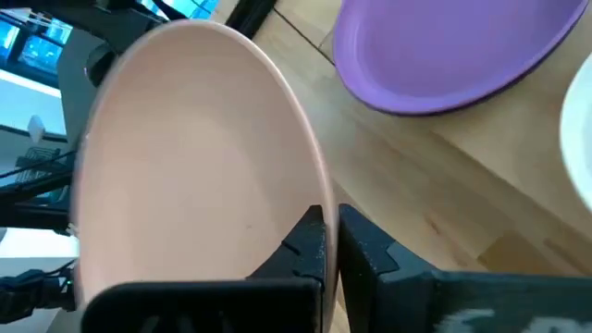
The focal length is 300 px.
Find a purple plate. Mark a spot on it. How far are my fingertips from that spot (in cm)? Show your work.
Where the fingertips would meet: pixel (331, 218), depth ≈ 10.9 cm
Purple plate: pixel (428, 54), depth ≈ 27.0 cm
Forward = object depth - fingertip depth = 27.0 - 10.9 = 16.1 cm
Right of the fingertips ≈ 10.4 cm
Down from the fingertips ≈ -12.1 cm
Straight-line distance = √(forward² + right² + down²) = √(16.1² + 10.4² + (-12.1)²) = 22.7 cm
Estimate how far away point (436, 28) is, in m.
0.271
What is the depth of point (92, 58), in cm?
75.3
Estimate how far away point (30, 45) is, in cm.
247.9
